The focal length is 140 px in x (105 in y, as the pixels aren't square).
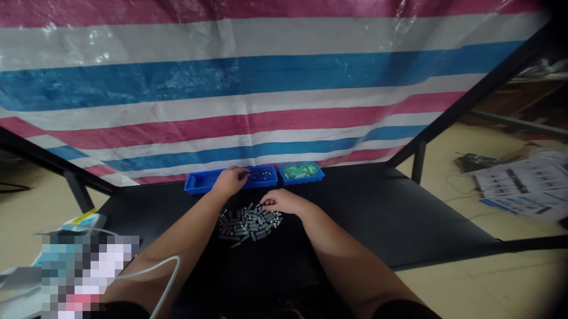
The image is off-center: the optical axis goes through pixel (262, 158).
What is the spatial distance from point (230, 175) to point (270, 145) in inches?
6.97

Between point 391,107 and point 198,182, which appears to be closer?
point 391,107

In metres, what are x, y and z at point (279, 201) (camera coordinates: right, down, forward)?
(0.046, 0.154, 0.378)

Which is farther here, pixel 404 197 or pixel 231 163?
pixel 404 197

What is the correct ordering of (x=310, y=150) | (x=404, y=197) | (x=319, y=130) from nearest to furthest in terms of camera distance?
(x=319, y=130), (x=310, y=150), (x=404, y=197)

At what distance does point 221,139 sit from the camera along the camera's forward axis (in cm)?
39.7

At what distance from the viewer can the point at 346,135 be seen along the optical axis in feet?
1.428

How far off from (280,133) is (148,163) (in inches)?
17.04

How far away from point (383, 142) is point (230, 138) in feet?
1.988

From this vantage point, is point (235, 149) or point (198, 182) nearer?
point (235, 149)

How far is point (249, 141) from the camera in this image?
41.6 centimetres

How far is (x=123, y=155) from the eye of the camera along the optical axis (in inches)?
15.43

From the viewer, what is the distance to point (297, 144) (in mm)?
454

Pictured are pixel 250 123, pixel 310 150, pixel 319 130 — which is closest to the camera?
pixel 250 123

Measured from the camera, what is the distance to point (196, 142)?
38.9 centimetres

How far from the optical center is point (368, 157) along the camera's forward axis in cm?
62.0

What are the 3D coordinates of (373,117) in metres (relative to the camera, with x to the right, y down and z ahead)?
(0.312, -0.155, 0.394)

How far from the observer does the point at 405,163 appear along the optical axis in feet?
1.785

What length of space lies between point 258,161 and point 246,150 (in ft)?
0.279

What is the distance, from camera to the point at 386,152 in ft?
1.983

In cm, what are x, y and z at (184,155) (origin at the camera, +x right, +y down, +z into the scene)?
(-24.7, -1.7, 43.6)

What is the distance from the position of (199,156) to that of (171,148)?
0.081 meters

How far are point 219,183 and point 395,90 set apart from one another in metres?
0.536
